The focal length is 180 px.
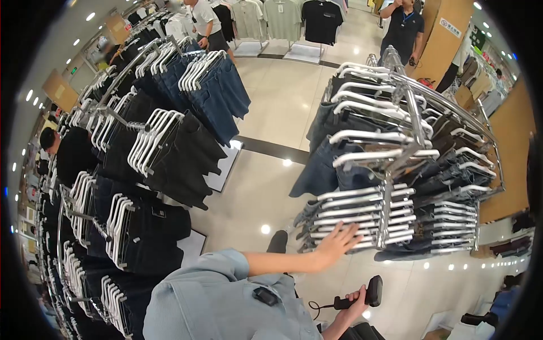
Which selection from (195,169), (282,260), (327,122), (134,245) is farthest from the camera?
(195,169)

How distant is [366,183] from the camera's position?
566 millimetres

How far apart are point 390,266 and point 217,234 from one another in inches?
70.14

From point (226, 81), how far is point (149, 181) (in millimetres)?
803

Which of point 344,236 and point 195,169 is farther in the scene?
point 195,169

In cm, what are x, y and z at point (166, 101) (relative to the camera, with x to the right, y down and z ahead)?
(-68.8, -47.5, 86.7)

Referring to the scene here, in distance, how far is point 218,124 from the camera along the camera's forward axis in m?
1.122

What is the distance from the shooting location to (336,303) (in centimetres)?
40.7

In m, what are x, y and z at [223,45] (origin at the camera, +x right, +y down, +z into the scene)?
(-0.733, -1.840, 1.861)

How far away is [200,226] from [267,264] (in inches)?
55.41

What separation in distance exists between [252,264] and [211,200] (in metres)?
1.401

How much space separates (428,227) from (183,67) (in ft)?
5.061

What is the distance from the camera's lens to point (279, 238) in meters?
1.307

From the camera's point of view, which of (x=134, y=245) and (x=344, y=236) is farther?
(x=134, y=245)

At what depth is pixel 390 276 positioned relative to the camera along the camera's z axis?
1.178 metres

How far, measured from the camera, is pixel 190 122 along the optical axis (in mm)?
835

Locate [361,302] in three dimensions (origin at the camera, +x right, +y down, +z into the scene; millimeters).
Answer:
(233, 343, 341)

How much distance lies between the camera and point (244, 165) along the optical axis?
1.892m

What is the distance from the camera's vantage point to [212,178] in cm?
165.7

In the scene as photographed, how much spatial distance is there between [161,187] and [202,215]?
91.7cm

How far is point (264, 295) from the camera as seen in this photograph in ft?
0.965

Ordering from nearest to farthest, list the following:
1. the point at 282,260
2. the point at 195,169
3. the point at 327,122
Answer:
the point at 282,260
the point at 327,122
the point at 195,169

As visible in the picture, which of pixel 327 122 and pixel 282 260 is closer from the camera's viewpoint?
pixel 282 260
